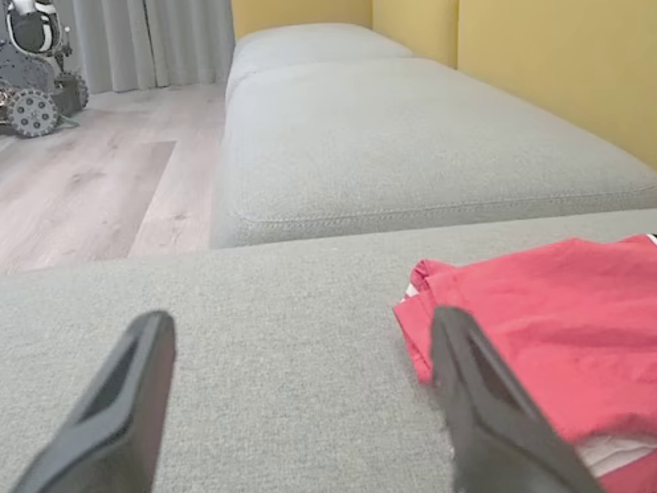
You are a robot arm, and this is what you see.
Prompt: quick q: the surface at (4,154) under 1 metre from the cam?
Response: Nope

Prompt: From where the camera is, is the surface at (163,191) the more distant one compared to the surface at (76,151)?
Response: Nope

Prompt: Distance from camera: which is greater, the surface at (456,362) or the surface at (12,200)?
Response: surface at (12,200)

